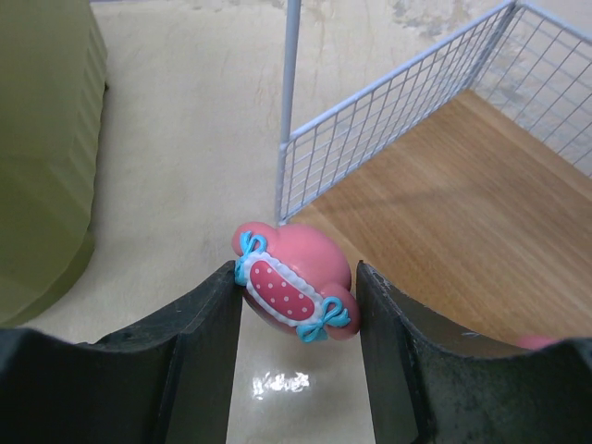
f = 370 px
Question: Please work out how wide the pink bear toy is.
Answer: about 3.9 centimetres

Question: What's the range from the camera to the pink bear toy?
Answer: about 11.9 centimetres

